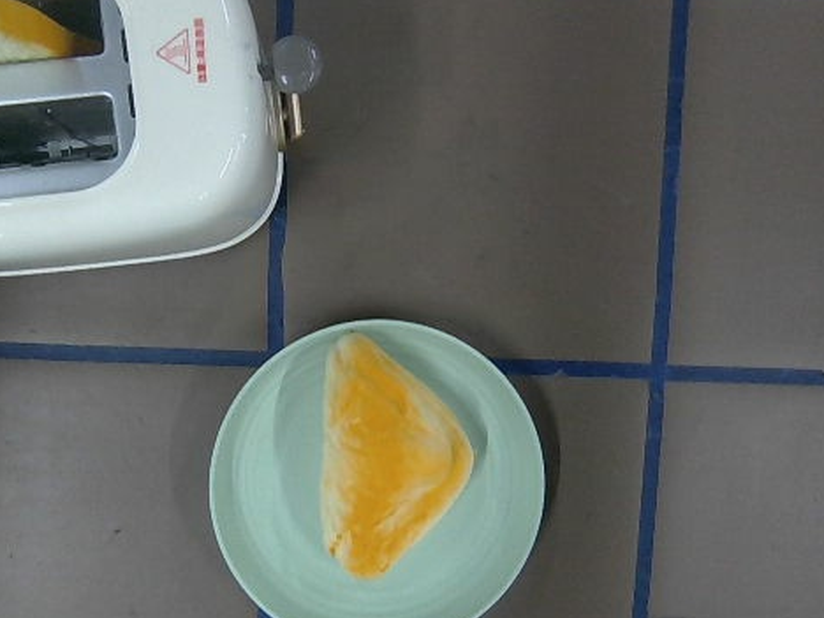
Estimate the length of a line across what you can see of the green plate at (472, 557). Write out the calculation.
Physical size ≈ 19.9 cm
Opposite edges: (210, 485), (543, 485)
Size in pixels = 543 - 210 = 333 px
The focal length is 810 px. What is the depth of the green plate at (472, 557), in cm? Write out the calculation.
Distance = focal length · physical size / size in pixels = 810 · 19.9 / 333 = 48.4 cm
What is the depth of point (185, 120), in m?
0.329
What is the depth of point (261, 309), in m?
0.496
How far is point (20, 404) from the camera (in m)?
0.496
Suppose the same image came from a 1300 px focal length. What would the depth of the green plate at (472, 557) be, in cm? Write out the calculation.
Distance = focal length · physical size / size in pixels = 1300 · 19.9 / 333 = 77.7 cm
